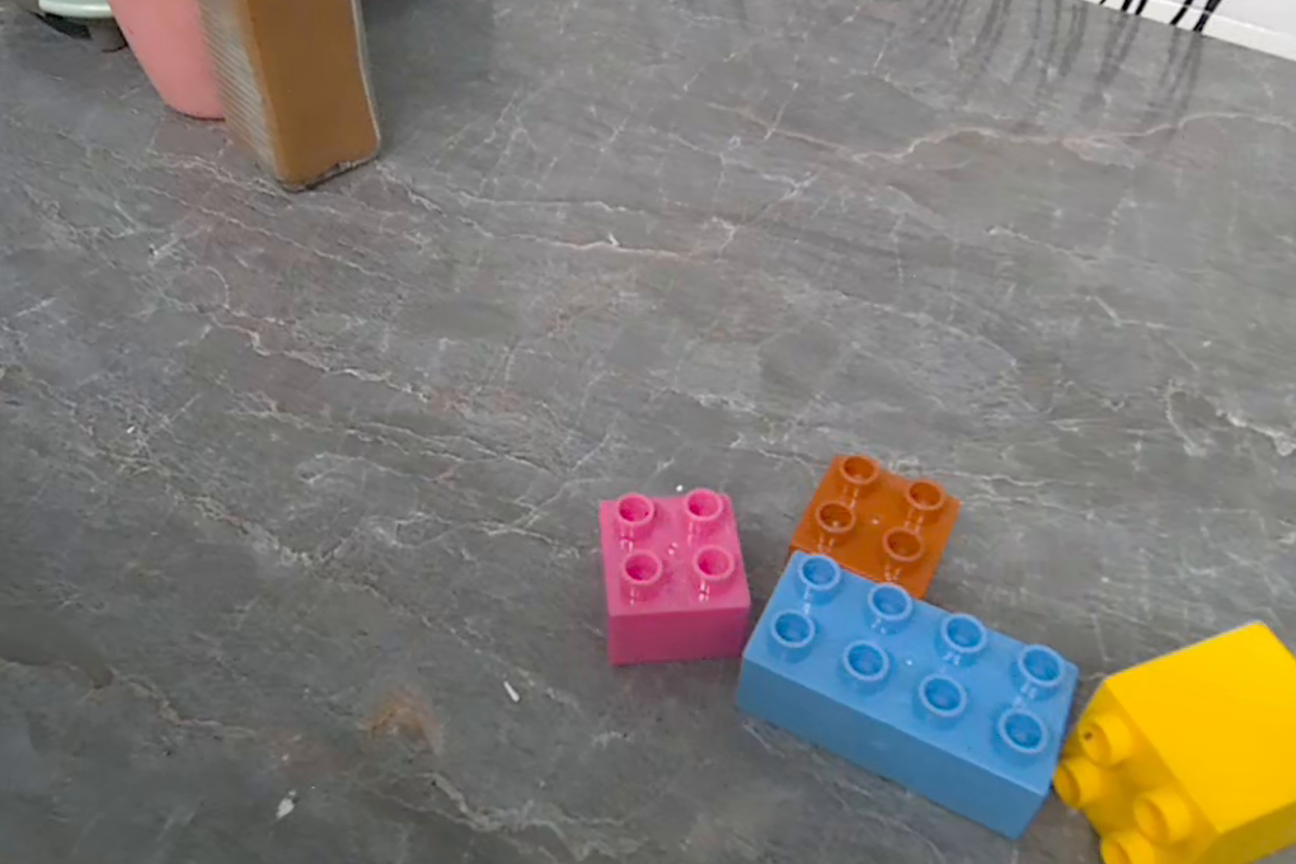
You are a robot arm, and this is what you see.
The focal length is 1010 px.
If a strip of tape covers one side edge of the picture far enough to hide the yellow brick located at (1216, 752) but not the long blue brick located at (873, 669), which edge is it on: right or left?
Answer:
Right.
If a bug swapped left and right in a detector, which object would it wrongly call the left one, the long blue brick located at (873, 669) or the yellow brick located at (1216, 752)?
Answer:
The yellow brick.
